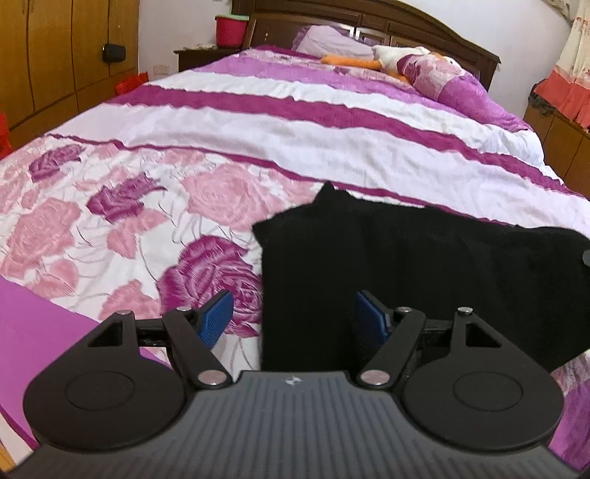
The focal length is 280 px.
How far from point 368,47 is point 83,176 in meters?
1.855

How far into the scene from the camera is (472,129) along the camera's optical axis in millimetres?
658

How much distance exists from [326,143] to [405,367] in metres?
0.405

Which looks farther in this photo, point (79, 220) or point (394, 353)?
point (79, 220)

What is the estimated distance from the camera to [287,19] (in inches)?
61.51

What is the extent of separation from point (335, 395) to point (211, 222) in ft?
0.750

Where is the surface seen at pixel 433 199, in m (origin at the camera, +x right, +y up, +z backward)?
(0.202, 0.047, -0.363)

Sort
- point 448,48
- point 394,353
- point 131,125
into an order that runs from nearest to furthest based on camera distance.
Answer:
point 394,353 < point 131,125 < point 448,48

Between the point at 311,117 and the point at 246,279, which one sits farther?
the point at 311,117

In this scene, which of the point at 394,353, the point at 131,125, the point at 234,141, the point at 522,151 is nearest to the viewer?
the point at 394,353

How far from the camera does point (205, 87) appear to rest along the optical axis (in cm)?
71.3

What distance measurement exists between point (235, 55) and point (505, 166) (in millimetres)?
1359

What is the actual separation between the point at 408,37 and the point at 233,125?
193.9 centimetres

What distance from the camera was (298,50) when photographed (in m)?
1.606

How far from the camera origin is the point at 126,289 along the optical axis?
0.193 meters

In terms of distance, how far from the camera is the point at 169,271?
0.694ft

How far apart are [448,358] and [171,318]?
9.2 cm

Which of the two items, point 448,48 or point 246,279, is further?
point 448,48

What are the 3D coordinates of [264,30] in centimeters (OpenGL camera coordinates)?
(-22.2, 146.9, -161.8)

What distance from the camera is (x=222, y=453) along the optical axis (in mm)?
37

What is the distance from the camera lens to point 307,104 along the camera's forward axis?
0.628 metres

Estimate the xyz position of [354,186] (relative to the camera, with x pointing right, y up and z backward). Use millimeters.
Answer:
(80, 60, -363)

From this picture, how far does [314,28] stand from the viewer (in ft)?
5.078
